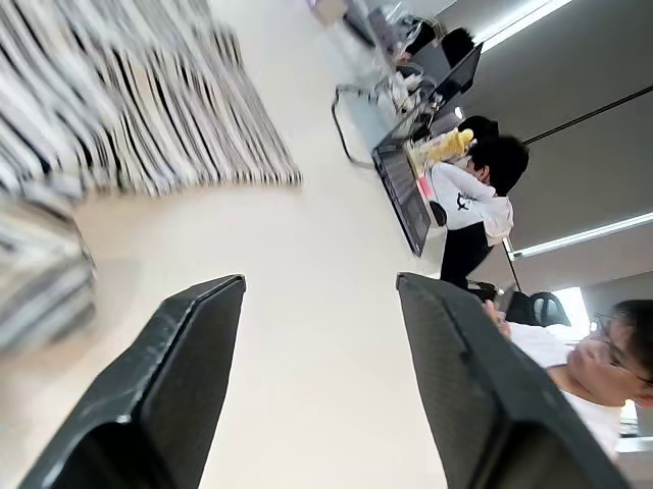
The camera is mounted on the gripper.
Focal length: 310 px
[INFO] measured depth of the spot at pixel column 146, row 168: 21 centimetres
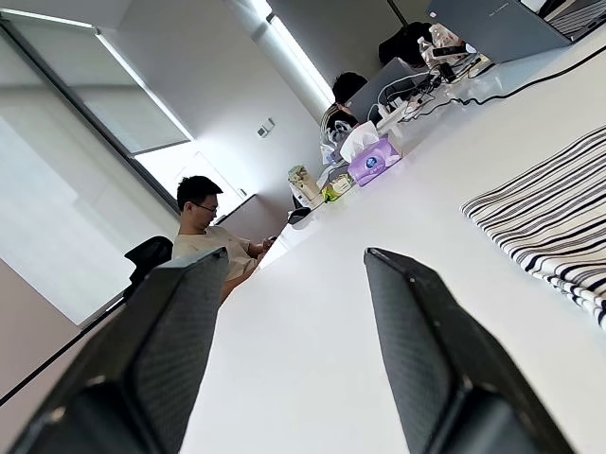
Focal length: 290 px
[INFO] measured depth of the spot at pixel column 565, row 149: 27 centimetres
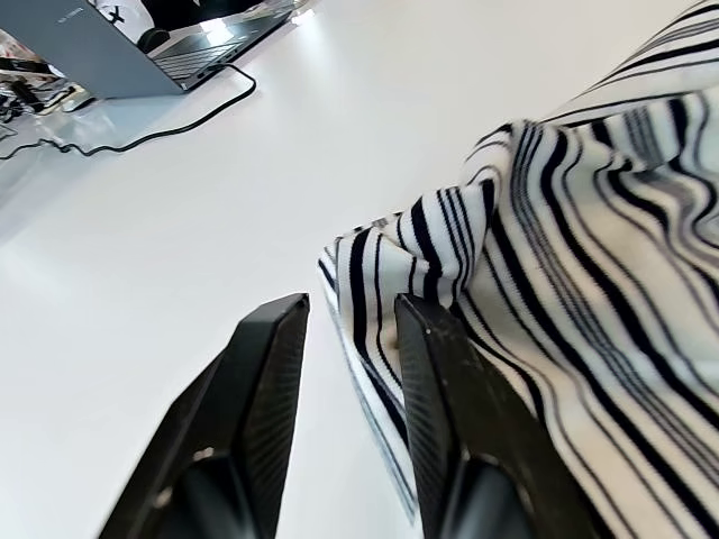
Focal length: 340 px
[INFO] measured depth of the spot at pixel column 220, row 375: 6 centimetres
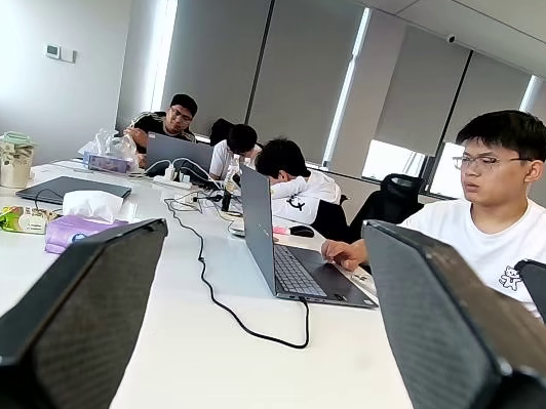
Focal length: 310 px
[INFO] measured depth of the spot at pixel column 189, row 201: 135 centimetres
